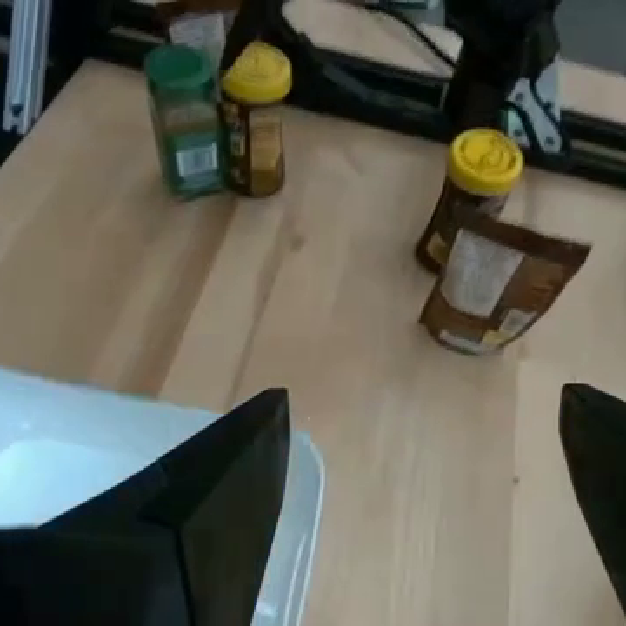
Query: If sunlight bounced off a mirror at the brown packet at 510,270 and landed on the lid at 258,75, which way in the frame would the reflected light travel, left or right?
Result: Left.
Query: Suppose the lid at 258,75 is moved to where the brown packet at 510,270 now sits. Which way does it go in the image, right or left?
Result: Right.
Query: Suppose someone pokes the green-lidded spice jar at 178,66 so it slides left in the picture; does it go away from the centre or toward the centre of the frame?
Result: Away from the centre.
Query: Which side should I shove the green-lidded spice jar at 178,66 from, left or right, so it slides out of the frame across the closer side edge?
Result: Right.
